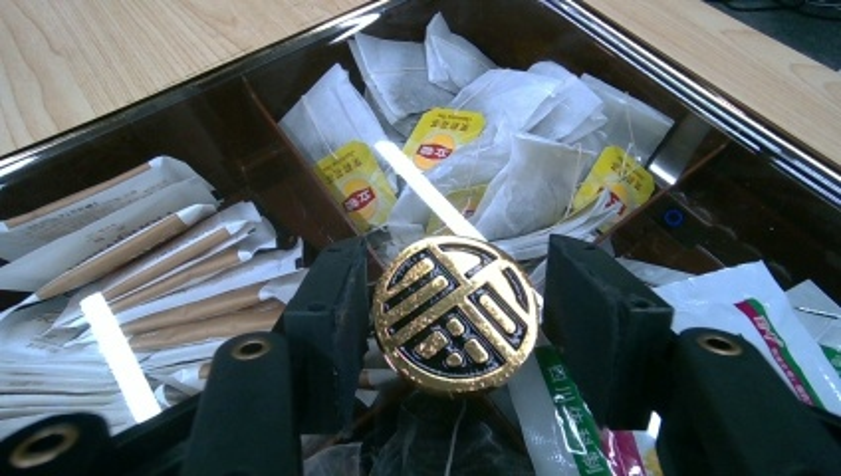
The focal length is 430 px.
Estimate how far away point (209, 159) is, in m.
0.173
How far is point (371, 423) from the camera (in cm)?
10.4
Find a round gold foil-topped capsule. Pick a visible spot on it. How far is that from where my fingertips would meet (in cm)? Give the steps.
Where the fingertips would meet: at (453, 271), depth ≈ 11.2 cm
Round gold foil-topped capsule: at (453, 312), depth ≈ 7.4 cm
Ahead = object depth − fingertip depth = 7.4 − 11.2 = -3.8 cm
Right of the fingertips ≈ -0.3 cm
Down from the fingertips ≈ 0.4 cm
Total distance = √(ahead² + right² + down²) = √((-3.8)² + (-0.3)² + 0.4²) = 3.8 cm
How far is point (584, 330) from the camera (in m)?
0.080
